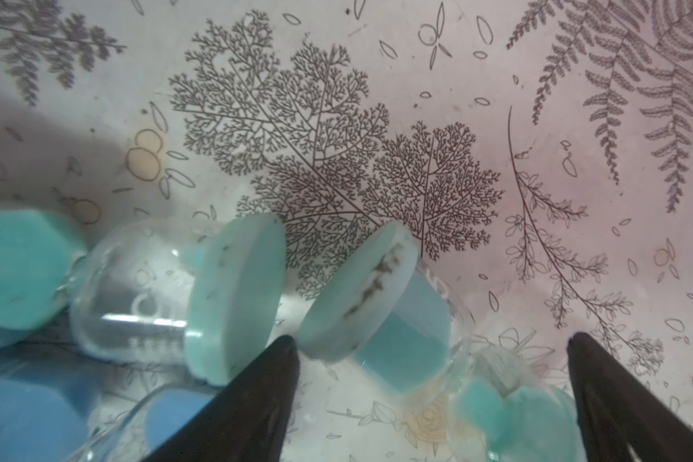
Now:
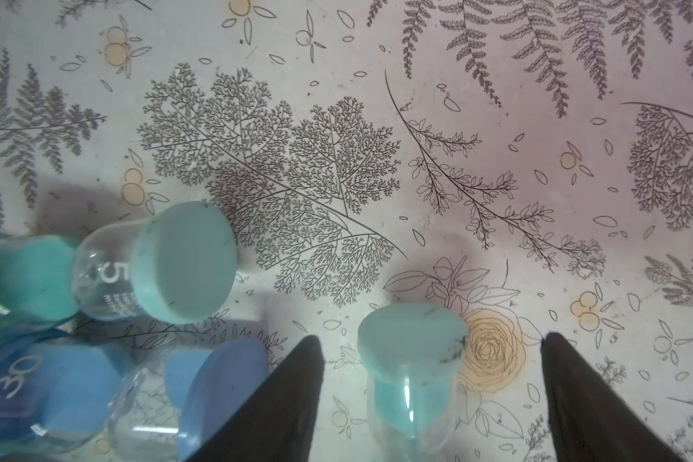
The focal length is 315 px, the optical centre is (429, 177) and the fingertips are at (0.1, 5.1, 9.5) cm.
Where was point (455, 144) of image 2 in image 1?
[560, 210]
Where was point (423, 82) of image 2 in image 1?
[548, 133]
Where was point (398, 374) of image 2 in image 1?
out of view
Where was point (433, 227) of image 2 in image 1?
[511, 293]
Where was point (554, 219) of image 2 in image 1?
[630, 312]
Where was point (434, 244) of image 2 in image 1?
[507, 312]
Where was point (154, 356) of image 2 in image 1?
[139, 406]
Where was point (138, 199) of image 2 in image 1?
[149, 172]
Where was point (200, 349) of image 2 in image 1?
[194, 392]
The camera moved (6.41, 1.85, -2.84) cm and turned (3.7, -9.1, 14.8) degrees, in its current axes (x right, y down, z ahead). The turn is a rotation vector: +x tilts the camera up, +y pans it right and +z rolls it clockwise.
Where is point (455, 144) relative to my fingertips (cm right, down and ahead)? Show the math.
Match in image 1: (560, 210)
Lens distortion: small
Corrected for the turn = (560, 210) rotated by (-3.7, 9.1, -14.8) degrees = (631, 190)
Parallax in x = 631 - 455 = 176 px
Pixels from centre = 631 - 429 = 202 px
Depth = (focal length * move right - pixels from centre * move ahead) / parallax = (315 * 6.41 - 202 * (-2.84)) / 176 = (2019.15 - (-573.68)) / 176 = 2592.83 / 176 = 14.7 cm
Right of the camera = (x - centre x) * depth / focal length = (455 - 429) * 14.7 / 315 = 1.2 cm
Down from the camera = (y - centre y) * depth / focal length = (144 - 177) * 14.7 / 315 = -1.5 cm
Offset = (right, down, depth) - fingertips = (1.2, -1.5, 14.7) - (0.1, 5.1, 9.5) = (1.1, -6.6, 5.2) cm
Between the fingers? no
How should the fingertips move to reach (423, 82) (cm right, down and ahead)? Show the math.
Match in image 1: (548, 133)
Lens distortion: small
Corrected for the turn = (548, 133) rotated by (-3.7, 9.1, -14.8) degrees = (593, 114)
Parallax in x = 593 - 423 = 170 px
Pixels from centre = 593 - 429 = 164 px
Depth = (focal length * move right - pixels from centre * move ahead) / parallax = (315 * 6.41 - 164 * (-2.84)) / 170 = (2019.15 - (-465.76)) / 170 = 2484.91 / 170 = 14.6 cm
Right of the camera ~ -0.3 cm
Down from the camera ~ -4.1 cm
Offset = (right, down, depth) - fingertips = (-0.3, -4.1, 14.6) - (0.1, 5.1, 9.5) = (-0.4, -9.2, 5.1) cm
Between the fingers? no
